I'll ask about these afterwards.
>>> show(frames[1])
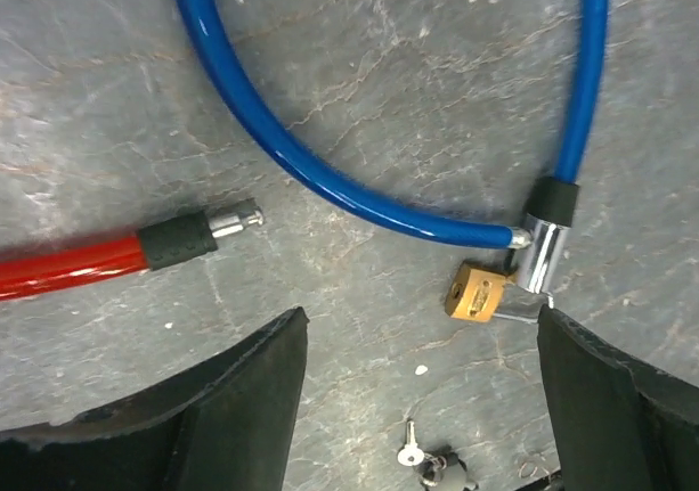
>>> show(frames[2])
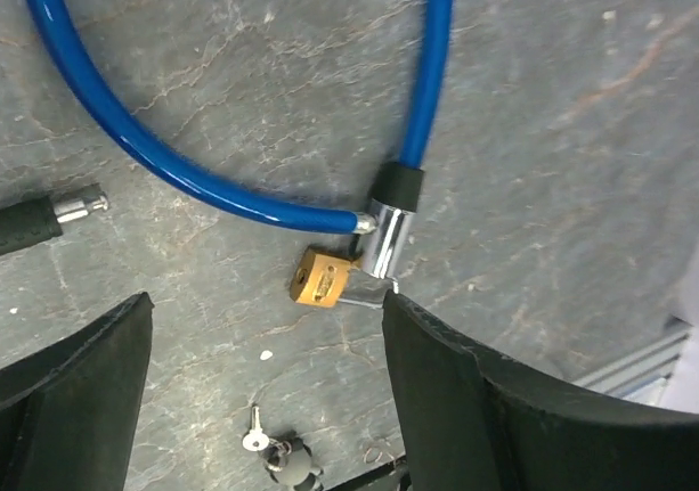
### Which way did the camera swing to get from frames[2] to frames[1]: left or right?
left

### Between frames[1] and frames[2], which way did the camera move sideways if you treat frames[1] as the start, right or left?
right

